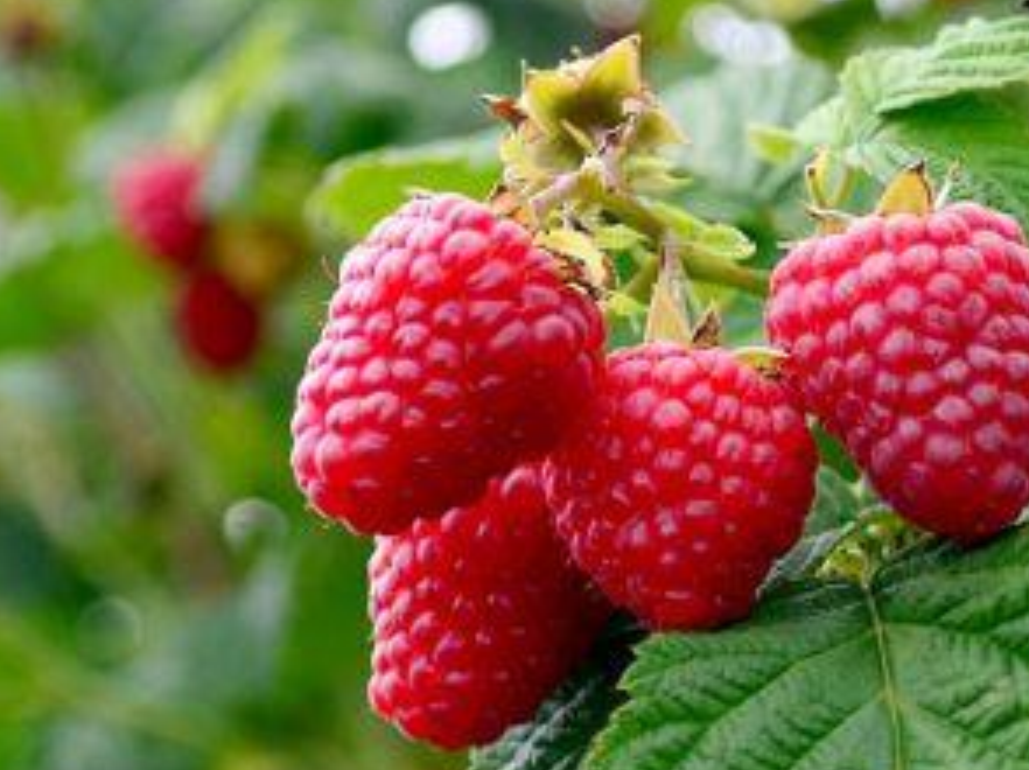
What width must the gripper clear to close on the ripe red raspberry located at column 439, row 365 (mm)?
18 mm
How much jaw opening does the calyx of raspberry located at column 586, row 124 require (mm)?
12 mm
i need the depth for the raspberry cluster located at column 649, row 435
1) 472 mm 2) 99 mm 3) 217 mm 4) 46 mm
3
